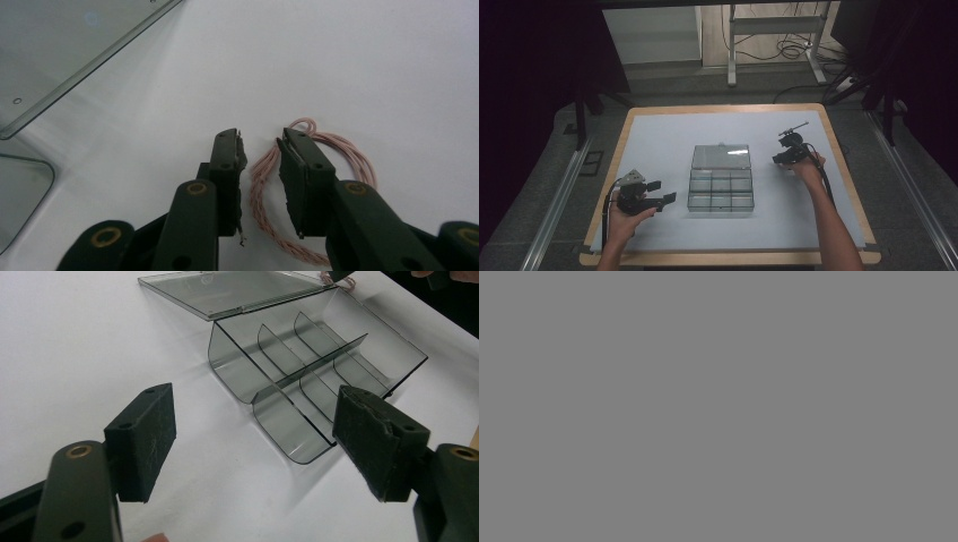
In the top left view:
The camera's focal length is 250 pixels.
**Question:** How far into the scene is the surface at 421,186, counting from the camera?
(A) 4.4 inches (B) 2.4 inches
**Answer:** (A) 4.4 inches

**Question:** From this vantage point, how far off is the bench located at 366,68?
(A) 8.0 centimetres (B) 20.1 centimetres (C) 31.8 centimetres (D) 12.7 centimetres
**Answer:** (D) 12.7 centimetres

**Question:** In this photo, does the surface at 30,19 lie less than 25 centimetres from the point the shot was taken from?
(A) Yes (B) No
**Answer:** (A) Yes

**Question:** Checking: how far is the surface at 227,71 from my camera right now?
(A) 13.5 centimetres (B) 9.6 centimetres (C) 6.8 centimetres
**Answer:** (A) 13.5 centimetres

